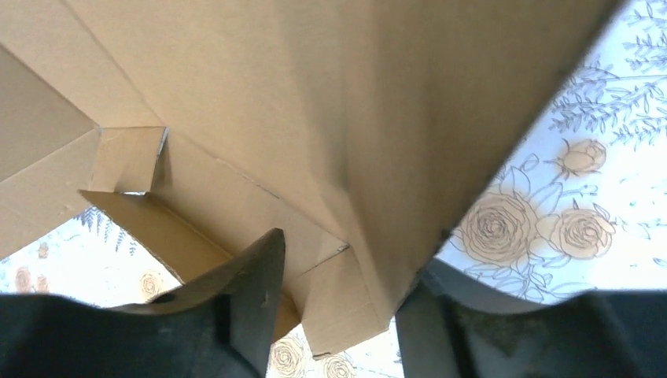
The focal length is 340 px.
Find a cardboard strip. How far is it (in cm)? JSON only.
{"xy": [128, 151], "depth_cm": 27.5}
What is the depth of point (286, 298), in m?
0.242
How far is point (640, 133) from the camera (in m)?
0.166
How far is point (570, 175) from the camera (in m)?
0.178
